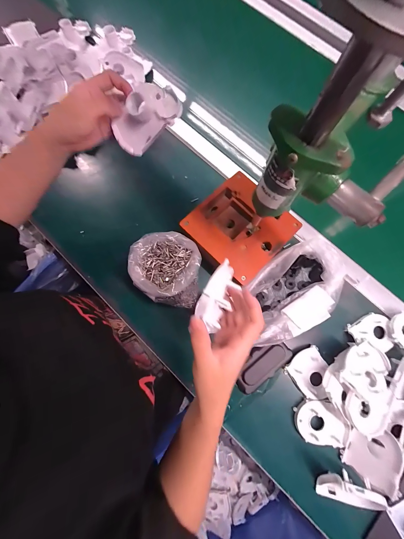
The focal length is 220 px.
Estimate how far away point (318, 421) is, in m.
0.35
